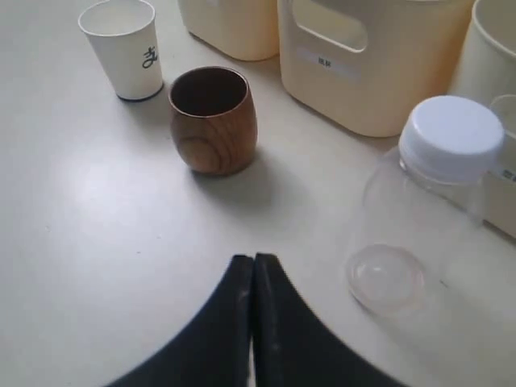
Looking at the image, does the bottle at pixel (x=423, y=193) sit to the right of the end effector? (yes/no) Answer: yes
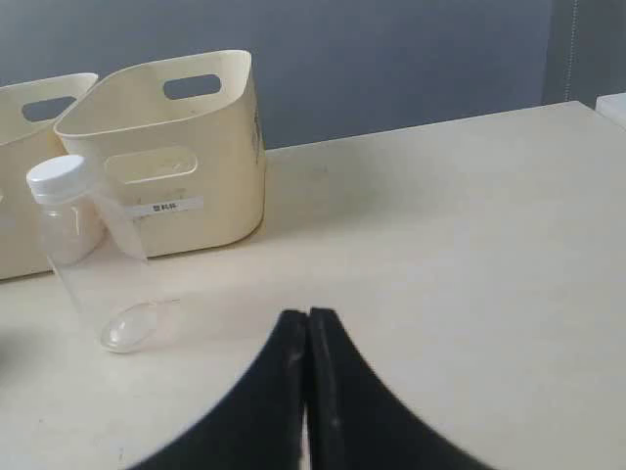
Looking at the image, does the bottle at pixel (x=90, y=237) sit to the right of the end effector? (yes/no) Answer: no
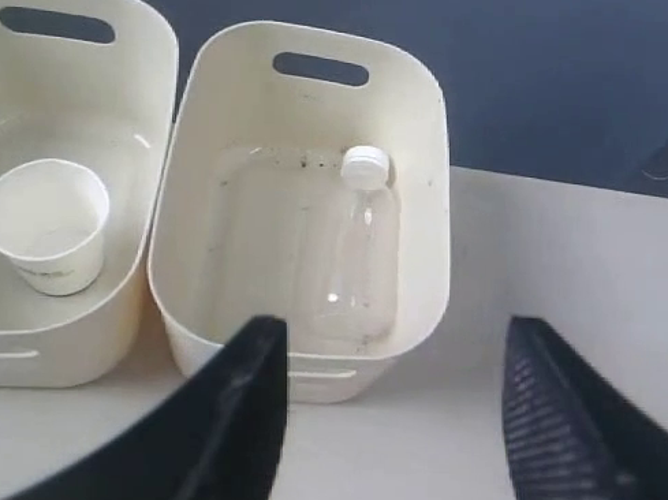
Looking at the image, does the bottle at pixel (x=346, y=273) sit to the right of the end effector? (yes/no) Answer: no
